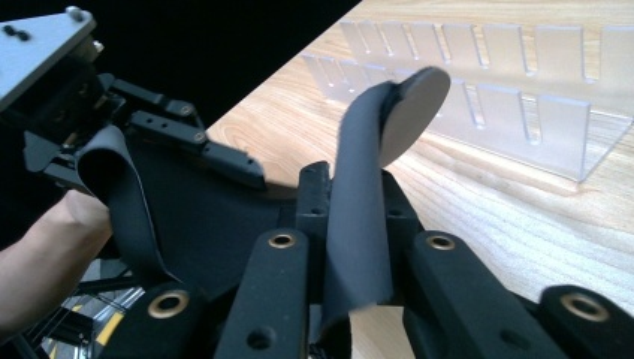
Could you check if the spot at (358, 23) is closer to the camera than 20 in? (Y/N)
Y

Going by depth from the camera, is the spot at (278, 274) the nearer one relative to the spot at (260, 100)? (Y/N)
Y

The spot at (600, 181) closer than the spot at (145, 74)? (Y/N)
Y

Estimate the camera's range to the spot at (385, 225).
3.1 in

